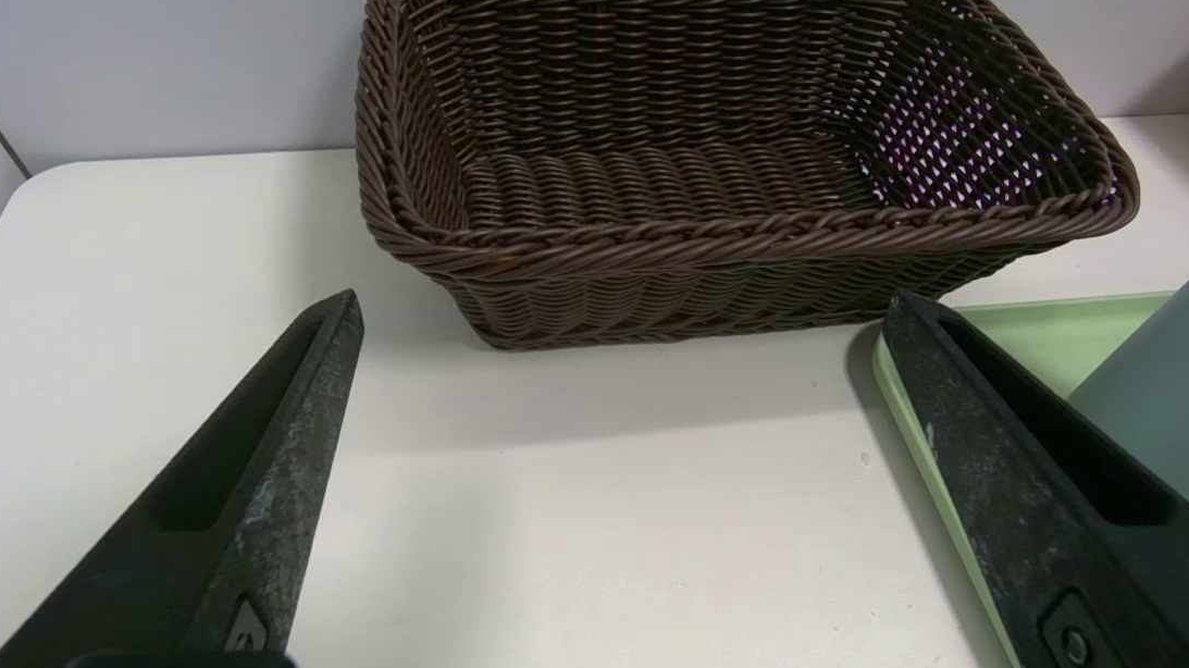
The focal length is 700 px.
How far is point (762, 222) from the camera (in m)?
0.238
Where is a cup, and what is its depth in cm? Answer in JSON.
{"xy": [1187, 401], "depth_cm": 23.4}
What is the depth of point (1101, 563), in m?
0.070
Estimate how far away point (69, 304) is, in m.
0.331
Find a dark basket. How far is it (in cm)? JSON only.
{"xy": [742, 237], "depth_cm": 23.4}
